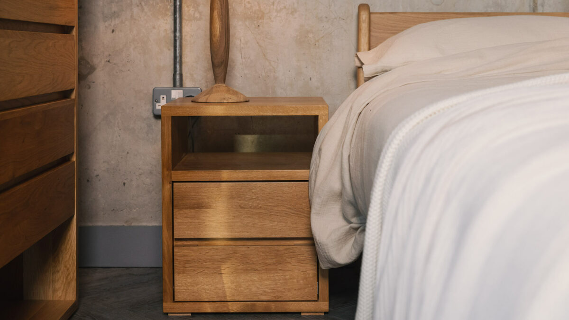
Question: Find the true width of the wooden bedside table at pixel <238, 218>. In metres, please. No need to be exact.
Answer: 0.4 metres

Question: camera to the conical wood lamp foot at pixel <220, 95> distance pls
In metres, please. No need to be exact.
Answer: 2.2 metres

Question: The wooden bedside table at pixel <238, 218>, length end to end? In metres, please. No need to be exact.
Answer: 0.6 metres

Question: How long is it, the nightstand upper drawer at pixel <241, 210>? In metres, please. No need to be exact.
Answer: 0.4 metres

